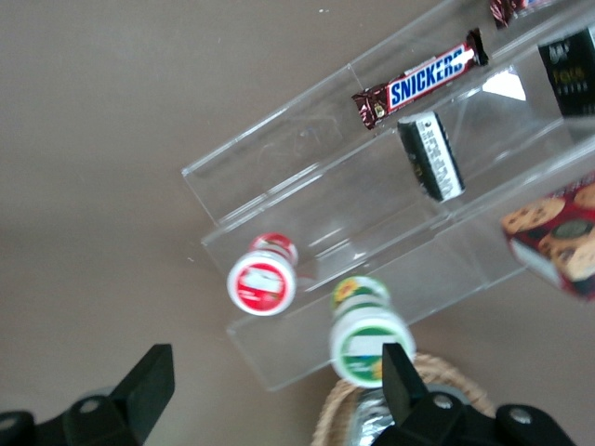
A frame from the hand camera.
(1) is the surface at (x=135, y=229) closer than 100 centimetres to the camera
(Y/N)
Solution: Y
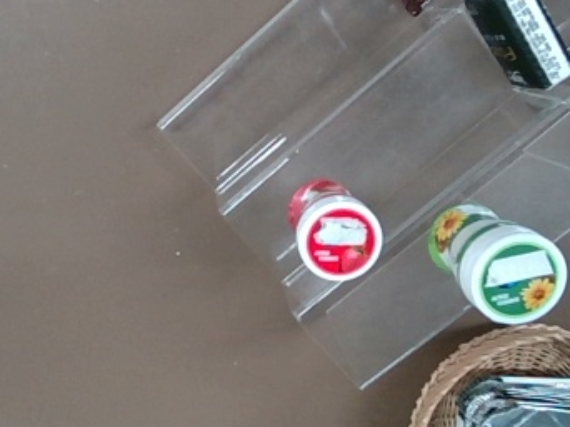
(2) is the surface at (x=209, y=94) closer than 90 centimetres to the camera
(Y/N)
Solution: Y
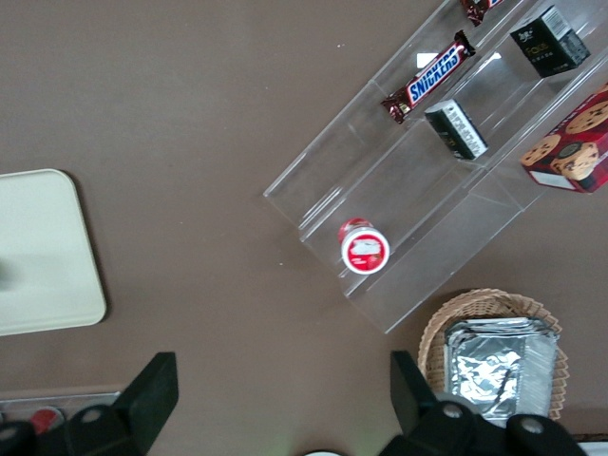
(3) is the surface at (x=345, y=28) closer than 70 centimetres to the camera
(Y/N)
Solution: Y
